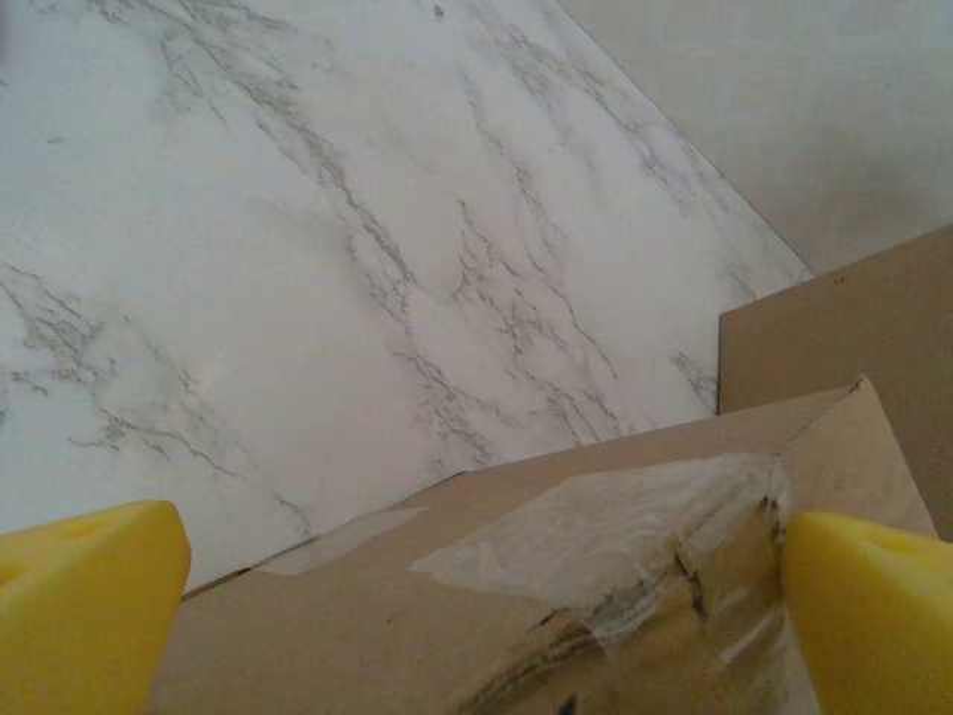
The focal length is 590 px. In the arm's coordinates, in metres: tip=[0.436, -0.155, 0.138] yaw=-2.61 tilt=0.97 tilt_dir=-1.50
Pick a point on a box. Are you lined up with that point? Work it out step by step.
Box: at (355, 633)
Where the gripper would land if lowered vertically: (275, 537)
Offset right in the picture ~ -0.012 m, after correcting for the viewing angle (in raw pixels, the point is right of the landing spot)
Offset up in the picture ~ -0.016 m
Picture right, in the arm's axes = (cos(yaw), sin(yaw)) = (cos(-2.61), sin(-2.61)) = (-0.862, -0.507)
Picture up, in the arm's axes = (-sin(yaw), cos(yaw)) = (0.507, -0.862)
Move = offset right * picture right + offset up * picture up = -0.012 * (-0.862, -0.507) + (-0.016) * (0.507, -0.862) = (0.002, 0.020) m
Target = tip + move = (0.436, -0.155) + (0.002, 0.020) = (0.438, -0.135) m
Length of the move = sqrt(0.002**2 + 0.020**2) = 0.02010 m
Lined up (within 0.02 m)? 0.02010 >= 0.02, so no
